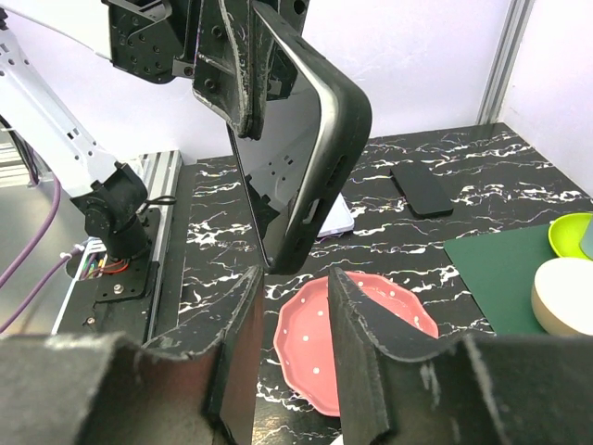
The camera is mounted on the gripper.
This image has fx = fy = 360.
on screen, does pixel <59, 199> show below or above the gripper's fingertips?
Above.
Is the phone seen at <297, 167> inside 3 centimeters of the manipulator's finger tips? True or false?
False.
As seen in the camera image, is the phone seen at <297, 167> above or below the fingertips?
Above.
